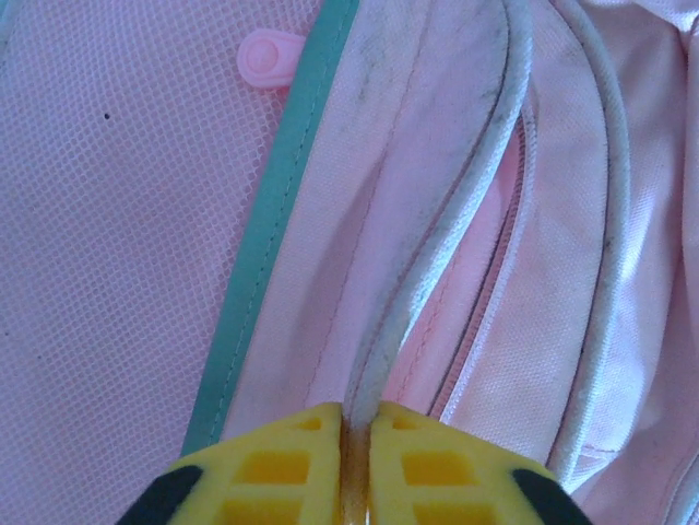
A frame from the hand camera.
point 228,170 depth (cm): 10.9
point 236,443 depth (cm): 7.1
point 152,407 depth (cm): 11.4
